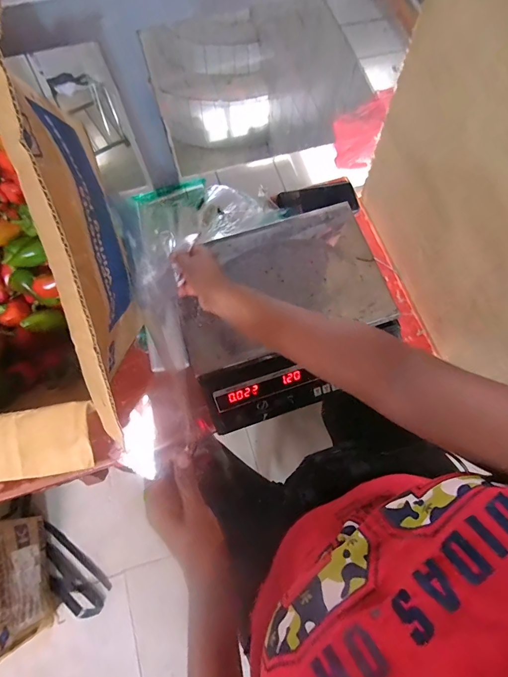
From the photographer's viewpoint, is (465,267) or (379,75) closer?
(465,267)

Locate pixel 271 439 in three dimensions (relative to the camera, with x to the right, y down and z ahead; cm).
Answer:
(5.2, 29.8, 105.9)

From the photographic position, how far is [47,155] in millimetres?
321

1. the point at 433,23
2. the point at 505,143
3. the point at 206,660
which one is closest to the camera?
the point at 206,660

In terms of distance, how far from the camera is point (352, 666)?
0.664ft

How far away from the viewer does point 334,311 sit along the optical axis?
0.582 m

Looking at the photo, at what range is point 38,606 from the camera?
2.802ft

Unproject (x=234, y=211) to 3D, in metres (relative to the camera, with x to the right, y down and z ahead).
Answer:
(-0.041, -0.267, 0.759)

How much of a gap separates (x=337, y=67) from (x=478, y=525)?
2099 millimetres

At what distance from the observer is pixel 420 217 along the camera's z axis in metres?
0.607

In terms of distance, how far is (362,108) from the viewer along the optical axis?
1.367 meters

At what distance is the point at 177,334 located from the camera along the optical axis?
58.6cm

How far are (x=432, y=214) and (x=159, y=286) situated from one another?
0.449m

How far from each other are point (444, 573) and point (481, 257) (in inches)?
16.85

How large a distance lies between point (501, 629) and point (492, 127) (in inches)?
18.79

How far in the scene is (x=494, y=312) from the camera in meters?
0.510

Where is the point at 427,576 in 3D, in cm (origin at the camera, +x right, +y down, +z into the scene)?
(10.8, 14.8, 22.4)

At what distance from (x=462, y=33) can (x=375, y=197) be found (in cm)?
31.5

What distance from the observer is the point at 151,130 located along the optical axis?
608mm

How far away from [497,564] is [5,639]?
956 mm

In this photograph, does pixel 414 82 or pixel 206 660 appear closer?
pixel 206 660

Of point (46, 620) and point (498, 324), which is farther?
point (46, 620)

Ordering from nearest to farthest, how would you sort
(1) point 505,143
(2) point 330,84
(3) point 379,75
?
(1) point 505,143, (3) point 379,75, (2) point 330,84
